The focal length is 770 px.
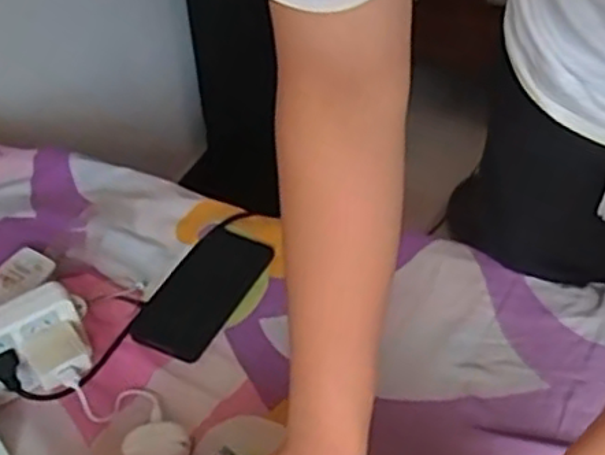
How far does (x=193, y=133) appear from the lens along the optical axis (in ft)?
5.270

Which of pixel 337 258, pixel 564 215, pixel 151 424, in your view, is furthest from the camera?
pixel 564 215

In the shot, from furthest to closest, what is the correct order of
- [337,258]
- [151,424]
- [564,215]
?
1. [564,215]
2. [151,424]
3. [337,258]

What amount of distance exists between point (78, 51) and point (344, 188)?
982 mm

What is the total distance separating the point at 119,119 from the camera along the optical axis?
1441mm

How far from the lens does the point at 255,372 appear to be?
75.4 centimetres

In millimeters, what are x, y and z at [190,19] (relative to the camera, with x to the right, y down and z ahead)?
(-210, -394, 1490)

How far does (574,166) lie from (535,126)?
0.063 metres

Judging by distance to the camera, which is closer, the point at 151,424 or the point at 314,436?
the point at 314,436

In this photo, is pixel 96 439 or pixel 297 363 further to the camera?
pixel 96 439

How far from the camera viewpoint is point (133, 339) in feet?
2.575

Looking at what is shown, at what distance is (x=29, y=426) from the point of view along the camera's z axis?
0.736 metres

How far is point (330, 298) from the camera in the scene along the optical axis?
48.1cm

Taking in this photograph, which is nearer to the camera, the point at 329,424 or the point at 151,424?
the point at 329,424

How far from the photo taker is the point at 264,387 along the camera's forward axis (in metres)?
0.741

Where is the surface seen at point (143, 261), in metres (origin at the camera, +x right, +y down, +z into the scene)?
(-0.170, 0.036, 0.857)

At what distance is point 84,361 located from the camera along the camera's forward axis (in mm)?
718

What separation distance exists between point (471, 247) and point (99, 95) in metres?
0.820

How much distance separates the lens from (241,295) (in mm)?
825

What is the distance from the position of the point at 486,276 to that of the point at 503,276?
0.017m

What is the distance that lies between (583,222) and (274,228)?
1.124ft

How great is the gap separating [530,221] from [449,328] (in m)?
0.164

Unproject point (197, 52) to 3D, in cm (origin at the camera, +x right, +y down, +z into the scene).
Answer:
(-19.9, -33.6, 150.7)
